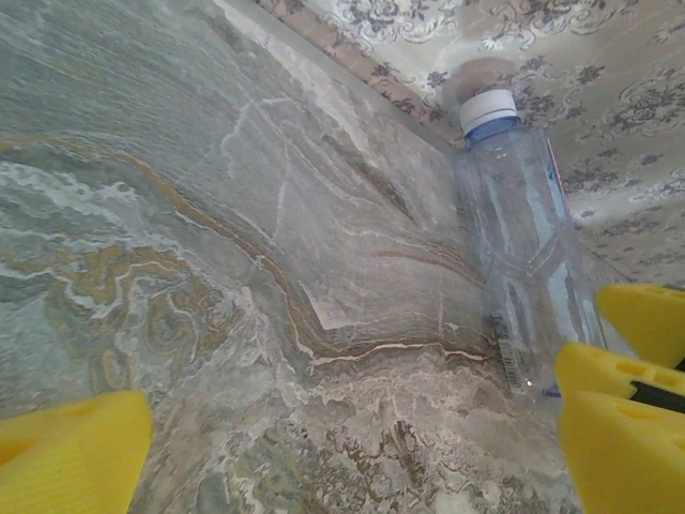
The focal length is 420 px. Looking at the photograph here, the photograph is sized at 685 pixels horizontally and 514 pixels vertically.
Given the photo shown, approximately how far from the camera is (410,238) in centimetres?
22.0

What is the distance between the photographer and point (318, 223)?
17.9cm

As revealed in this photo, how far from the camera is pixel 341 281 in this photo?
181 millimetres

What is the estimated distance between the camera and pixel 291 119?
18.3cm

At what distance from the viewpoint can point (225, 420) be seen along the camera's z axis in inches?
5.23

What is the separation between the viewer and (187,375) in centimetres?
12.9

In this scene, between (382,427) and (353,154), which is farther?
(353,154)

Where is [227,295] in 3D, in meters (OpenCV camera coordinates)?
(-0.041, 0.013, 0.144)

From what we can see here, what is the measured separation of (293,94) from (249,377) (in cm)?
12.2

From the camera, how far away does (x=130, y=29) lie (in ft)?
0.465

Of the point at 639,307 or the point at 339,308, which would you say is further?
the point at 639,307

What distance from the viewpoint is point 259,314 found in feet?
0.492

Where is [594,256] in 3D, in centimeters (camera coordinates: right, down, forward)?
(25.8, -0.1, 43.5)

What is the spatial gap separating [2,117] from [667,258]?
59.1 cm

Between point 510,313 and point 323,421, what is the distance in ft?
0.542

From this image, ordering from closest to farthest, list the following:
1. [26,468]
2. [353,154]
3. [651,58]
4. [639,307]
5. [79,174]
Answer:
1. [26,468]
2. [79,174]
3. [353,154]
4. [651,58]
5. [639,307]

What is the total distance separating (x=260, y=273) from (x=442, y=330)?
0.110 metres

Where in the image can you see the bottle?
[524,246]
